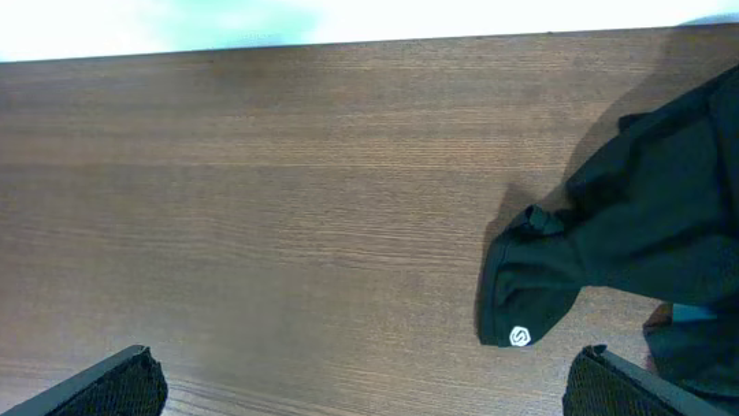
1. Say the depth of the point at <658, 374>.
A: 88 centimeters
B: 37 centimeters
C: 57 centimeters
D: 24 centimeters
B: 37 centimeters
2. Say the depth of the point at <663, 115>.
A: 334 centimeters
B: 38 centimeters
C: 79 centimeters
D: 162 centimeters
B: 38 centimeters
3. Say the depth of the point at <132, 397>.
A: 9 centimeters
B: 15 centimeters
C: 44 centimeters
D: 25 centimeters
A: 9 centimeters
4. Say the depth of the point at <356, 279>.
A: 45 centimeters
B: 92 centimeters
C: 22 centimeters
A: 45 centimeters
